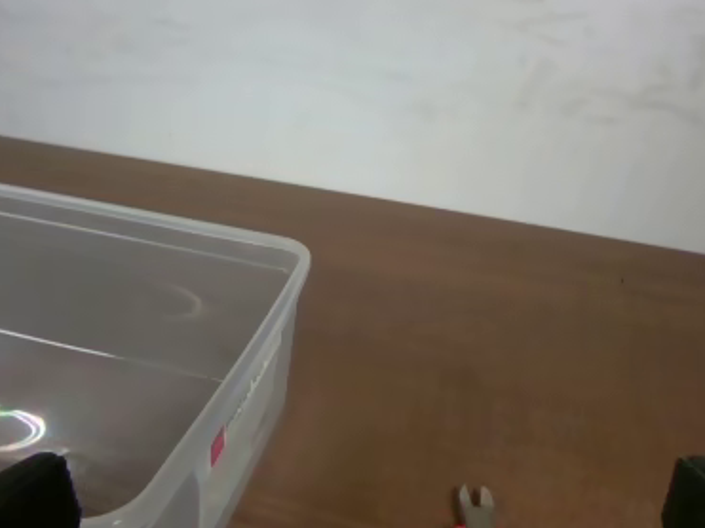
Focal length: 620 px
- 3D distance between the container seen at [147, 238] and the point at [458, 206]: 37.1 cm
